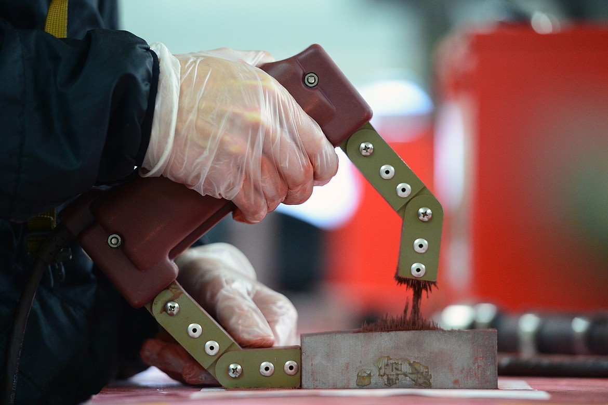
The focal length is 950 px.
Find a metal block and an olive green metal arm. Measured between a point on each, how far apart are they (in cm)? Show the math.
Metal block: pixel (400, 358), depth: about 54.8 cm
Olive green metal arm: pixel (401, 201), depth: about 58.2 cm
Gap in the image plane: about 9.1 cm
Depth gap = 58.2 - 54.8 = 3.4 cm
Distance = sqrt(gap in the image plane^2 + depth gap^2) = sqrt(9.1^2 + 3.4^2) = 9.7 cm
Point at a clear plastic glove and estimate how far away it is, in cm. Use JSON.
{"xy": [238, 134], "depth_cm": 55.9}
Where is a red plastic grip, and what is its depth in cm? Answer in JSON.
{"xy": [186, 210], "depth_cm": 56.6}
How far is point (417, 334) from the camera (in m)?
0.548
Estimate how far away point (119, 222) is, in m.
0.558
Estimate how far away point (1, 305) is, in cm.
56.6
